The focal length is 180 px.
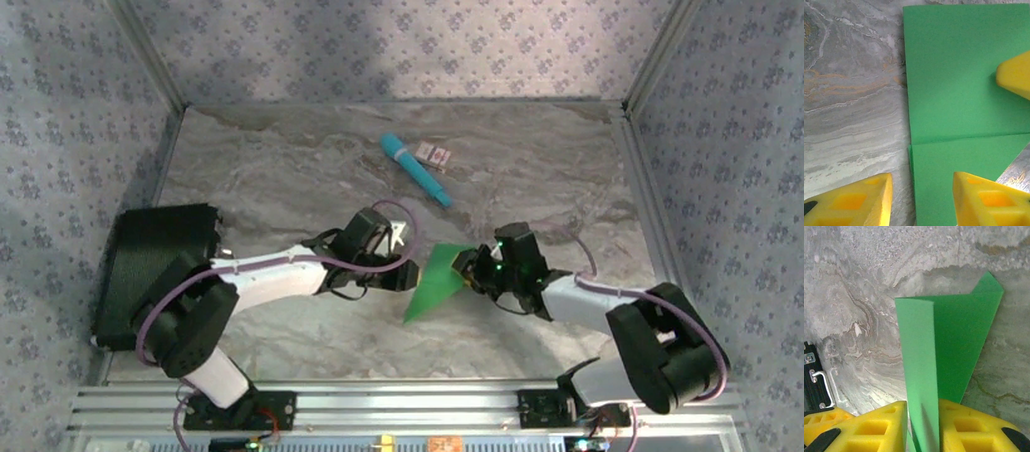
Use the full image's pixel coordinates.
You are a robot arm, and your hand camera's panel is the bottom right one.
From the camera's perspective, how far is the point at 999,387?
0.319ft

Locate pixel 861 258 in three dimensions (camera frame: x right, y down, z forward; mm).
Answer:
(-57, -82, 188)

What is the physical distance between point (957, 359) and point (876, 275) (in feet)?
0.39

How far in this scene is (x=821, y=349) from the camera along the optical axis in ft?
1.57

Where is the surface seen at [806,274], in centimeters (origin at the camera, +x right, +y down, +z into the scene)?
(-25.1, -14.7, 41.6)

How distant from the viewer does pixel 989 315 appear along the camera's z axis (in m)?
0.09

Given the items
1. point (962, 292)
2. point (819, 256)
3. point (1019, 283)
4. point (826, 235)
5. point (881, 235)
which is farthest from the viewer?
point (819, 256)

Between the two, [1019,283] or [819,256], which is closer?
[1019,283]

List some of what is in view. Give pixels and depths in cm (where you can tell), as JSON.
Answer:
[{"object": "paper", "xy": [918, 357]}, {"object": "black case", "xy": [812, 376], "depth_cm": 49.3}]

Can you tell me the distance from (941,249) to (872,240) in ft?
0.29

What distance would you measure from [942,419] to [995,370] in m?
0.04

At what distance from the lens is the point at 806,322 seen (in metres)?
0.57

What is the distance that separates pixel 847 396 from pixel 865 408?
0.308 ft

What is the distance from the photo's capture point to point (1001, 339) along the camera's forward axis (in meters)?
0.09

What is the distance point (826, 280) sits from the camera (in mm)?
302

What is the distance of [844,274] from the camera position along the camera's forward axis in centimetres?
23.6

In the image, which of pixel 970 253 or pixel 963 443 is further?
pixel 970 253

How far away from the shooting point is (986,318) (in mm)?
87
